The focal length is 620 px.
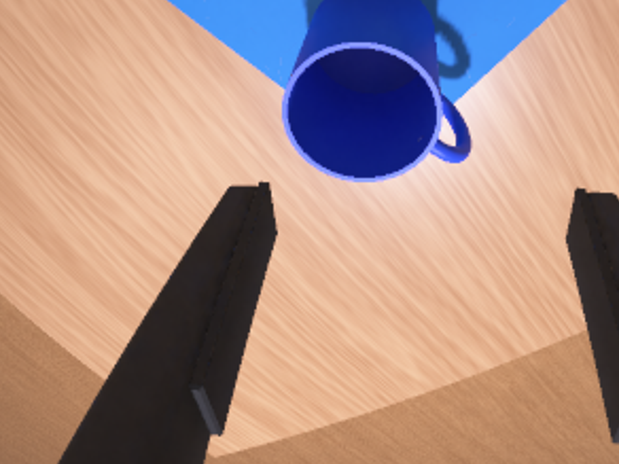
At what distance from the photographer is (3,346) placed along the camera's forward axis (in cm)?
221.7

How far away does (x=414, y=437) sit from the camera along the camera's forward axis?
2221 millimetres

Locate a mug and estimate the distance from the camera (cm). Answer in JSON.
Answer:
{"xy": [369, 90], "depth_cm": 42.5}

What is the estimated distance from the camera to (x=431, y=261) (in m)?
0.53

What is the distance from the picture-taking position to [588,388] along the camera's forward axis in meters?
1.95
